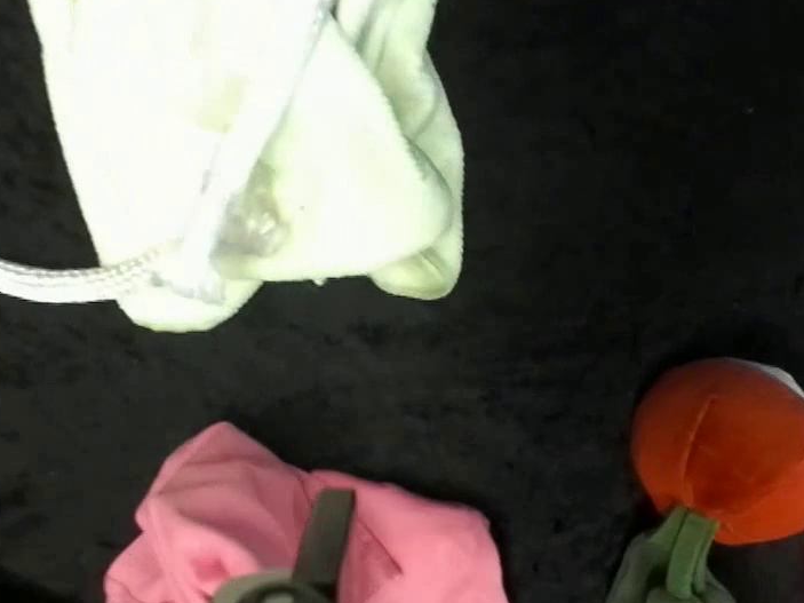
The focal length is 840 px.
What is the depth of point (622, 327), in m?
0.372
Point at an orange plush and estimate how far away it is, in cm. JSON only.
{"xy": [734, 442], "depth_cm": 32.2}
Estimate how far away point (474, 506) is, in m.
0.405
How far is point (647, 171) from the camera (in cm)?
34.7
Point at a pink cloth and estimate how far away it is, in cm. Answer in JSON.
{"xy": [225, 505], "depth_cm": 31.7}
